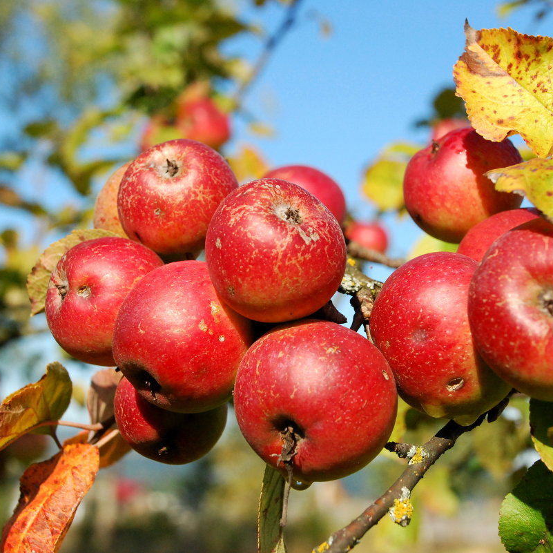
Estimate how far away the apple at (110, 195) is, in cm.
35.4
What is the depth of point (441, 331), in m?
0.247
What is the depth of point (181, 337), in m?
0.257
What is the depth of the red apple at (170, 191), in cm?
30.1
